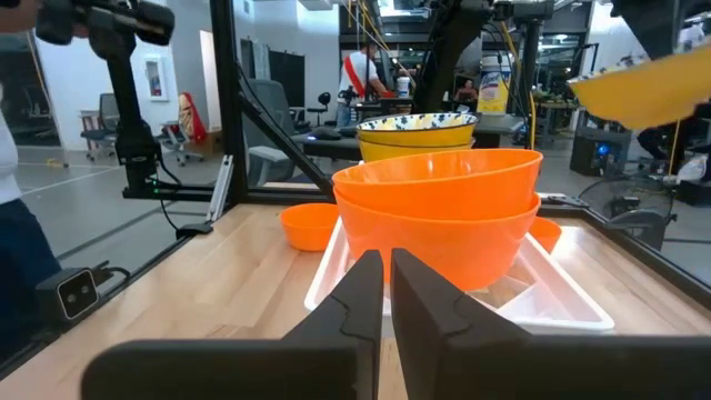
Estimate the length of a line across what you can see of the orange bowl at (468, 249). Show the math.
Physical size ~ 8.9 cm
Edges: (346, 238), (521, 244)
Size in pixels = sqrt((521 - 346)**2 + (244 - 238)**2) = 175 px
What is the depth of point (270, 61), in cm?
562.6
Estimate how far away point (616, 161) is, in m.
4.221
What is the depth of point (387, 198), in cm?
17.0
